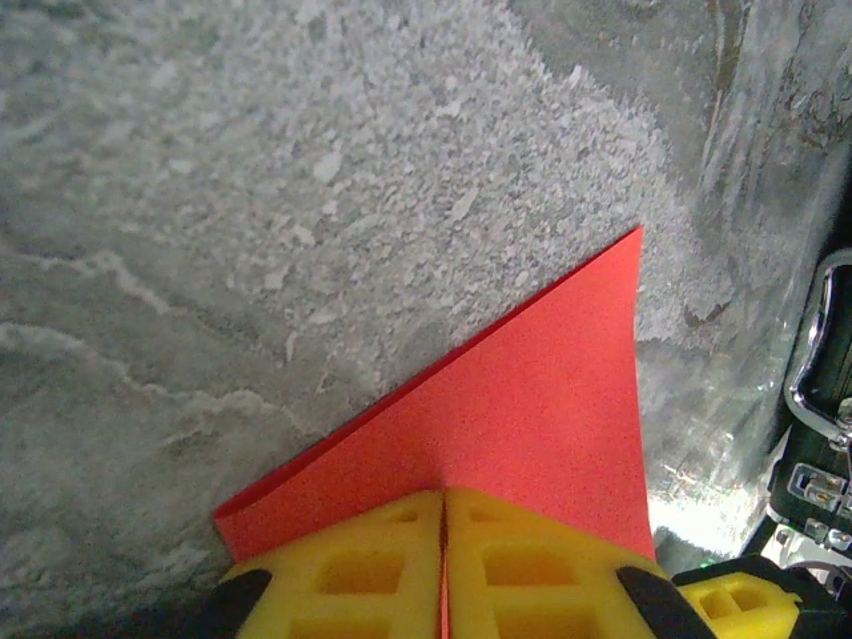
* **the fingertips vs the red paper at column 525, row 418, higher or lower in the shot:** lower
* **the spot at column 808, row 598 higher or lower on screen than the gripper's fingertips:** lower
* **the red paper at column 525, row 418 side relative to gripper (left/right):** right
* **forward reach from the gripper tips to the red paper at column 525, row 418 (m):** 0.015
